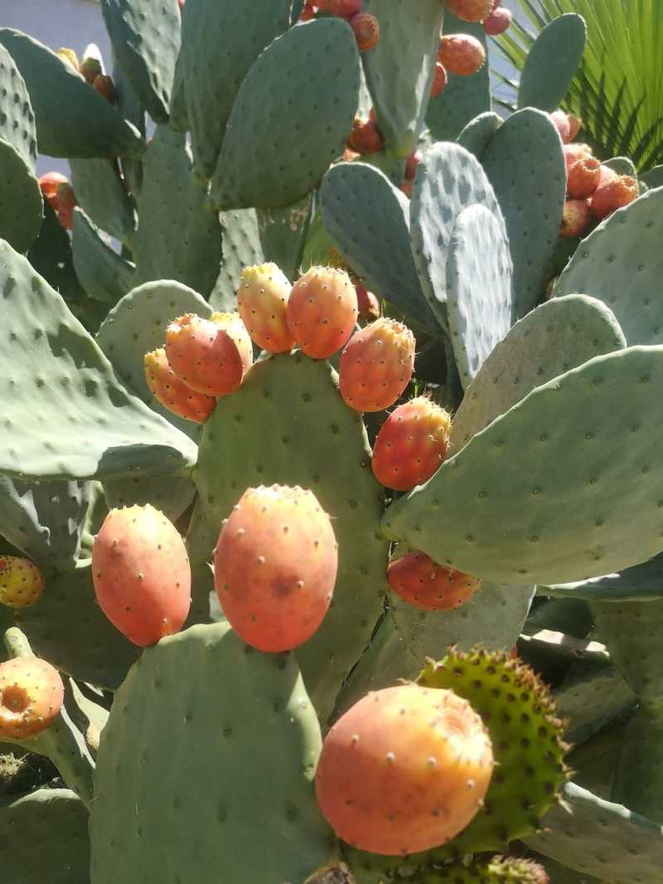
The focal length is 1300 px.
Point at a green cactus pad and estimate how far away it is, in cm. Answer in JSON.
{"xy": [316, 467], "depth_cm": 103.7}
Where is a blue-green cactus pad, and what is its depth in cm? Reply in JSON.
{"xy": [529, 198], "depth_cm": 155.0}
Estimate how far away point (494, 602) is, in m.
1.136
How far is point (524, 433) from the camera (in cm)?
91.5
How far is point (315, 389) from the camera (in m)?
1.040
